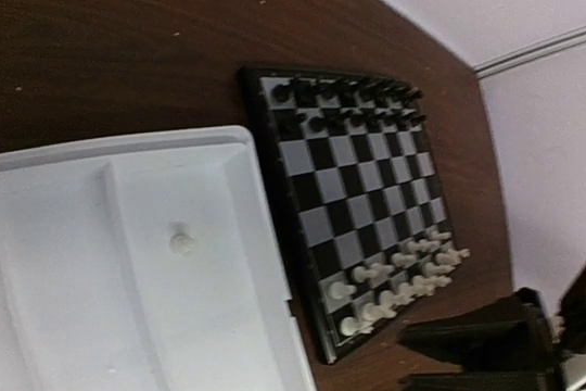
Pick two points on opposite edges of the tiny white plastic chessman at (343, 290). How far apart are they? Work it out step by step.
Real size ~ 2.5 cm
Opposite edges: (329, 290), (356, 290)
Size in the image = 356 - 329 = 27 px
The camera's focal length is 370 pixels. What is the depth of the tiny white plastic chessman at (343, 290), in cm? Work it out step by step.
Depth = focal length * real size / size in the image = 370 * 2.5 / 27 = 34.3 cm
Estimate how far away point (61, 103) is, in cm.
20.4
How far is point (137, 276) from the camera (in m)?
0.229
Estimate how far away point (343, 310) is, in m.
0.337
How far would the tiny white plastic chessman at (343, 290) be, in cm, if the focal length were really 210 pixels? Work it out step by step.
Depth = focal length * real size / size in the image = 210 * 2.5 / 27 = 19.4 cm
